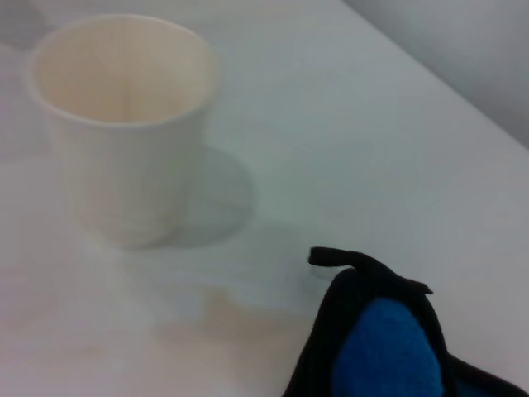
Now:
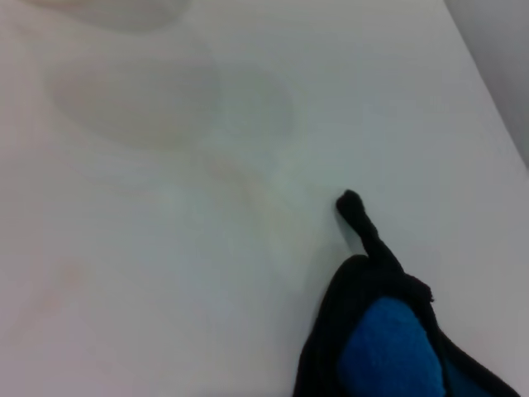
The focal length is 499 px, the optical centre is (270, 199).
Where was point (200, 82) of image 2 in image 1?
[270, 236]
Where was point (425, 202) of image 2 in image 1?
[506, 261]
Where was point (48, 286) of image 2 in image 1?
out of view
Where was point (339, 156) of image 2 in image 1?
[411, 251]
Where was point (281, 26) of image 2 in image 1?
[314, 159]
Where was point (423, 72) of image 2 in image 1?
[449, 144]
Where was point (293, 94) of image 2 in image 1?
[348, 212]
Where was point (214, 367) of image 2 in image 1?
out of view
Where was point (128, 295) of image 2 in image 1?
out of view
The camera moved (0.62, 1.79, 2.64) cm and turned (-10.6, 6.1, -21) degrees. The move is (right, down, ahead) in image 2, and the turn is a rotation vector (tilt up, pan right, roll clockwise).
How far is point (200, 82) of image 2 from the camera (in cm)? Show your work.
In image 1: (270, 236)
Lens distortion: small
Corrected for the turn = (270, 236) rotated by (10.6, -6.1, 21) degrees = (221, 133)
Shift in y = 133 - 82 = 51 px
Pixels from centre = 133 - 199 = -66 px
Depth = (focal length * move down - pixels from centre * move ahead) / shift = (499 * 1.79 - (-66) * 2.64) / 51 = (893.21 - (-174.24)) / 51 = 1067.45 / 51 = 20.9 cm
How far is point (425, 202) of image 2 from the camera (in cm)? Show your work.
In image 1: (506, 261)
Lens distortion: small
Corrected for the turn = (506, 261) rotated by (10.6, -6.1, 21) degrees = (422, 236)
Shift in y = 236 - 202 = 34 px
Pixels from centre = 236 - 199 = 37 px
Depth = (focal length * move down - pixels from centre * move ahead) / shift = (499 * 1.79 - 37 * 2.64) / 34 = (893.21 - 97.68) / 34 = 795.53 / 34 = 23.4 cm
